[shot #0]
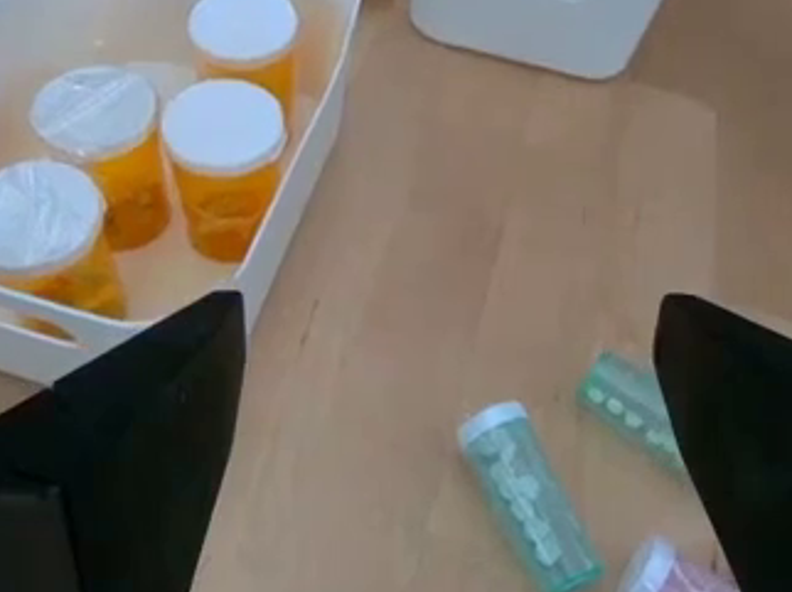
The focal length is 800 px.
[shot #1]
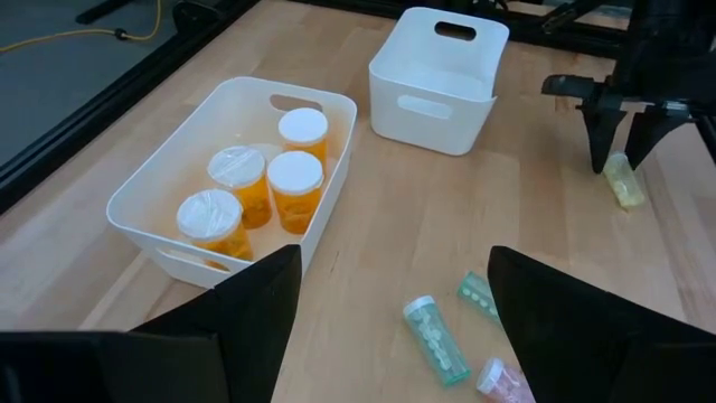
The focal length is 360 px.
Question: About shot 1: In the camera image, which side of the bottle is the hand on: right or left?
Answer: Right.

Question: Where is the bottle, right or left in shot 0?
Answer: Left.

